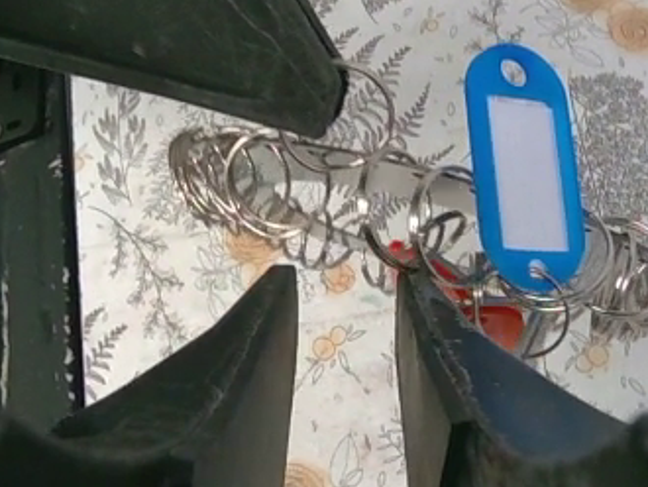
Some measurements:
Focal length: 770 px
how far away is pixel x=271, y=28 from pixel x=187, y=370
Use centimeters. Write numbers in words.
seven centimetres
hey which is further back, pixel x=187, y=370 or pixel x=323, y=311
pixel x=323, y=311
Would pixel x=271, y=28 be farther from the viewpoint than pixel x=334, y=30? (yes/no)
no
